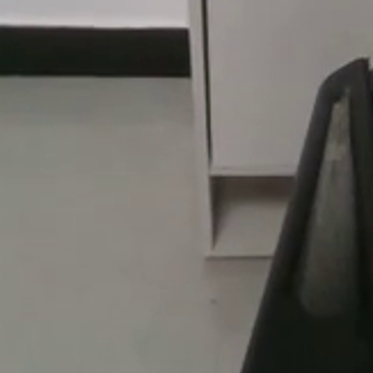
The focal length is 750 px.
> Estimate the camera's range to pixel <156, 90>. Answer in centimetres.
89.2
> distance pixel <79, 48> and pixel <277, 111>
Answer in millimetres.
346
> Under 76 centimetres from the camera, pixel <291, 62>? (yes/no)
Yes.
